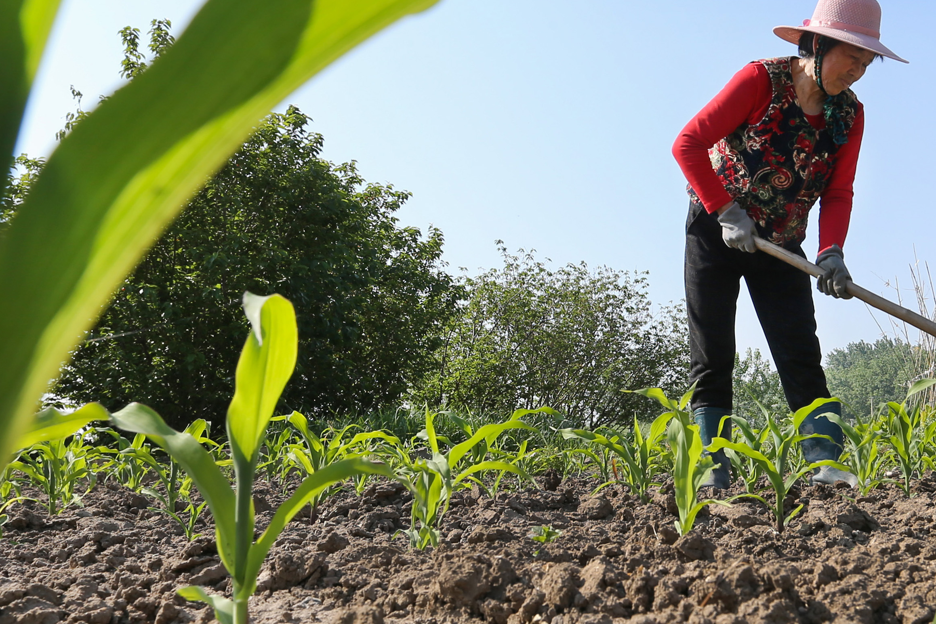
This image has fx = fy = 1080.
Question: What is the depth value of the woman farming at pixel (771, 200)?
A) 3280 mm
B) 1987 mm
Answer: A

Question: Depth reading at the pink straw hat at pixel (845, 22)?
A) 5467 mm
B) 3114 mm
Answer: B

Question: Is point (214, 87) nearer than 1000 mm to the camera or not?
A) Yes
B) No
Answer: A

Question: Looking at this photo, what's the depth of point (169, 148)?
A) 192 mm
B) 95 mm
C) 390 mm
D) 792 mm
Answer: D

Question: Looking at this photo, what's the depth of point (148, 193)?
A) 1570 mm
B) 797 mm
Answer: B

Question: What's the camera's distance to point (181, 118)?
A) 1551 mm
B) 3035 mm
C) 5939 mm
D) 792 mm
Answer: D

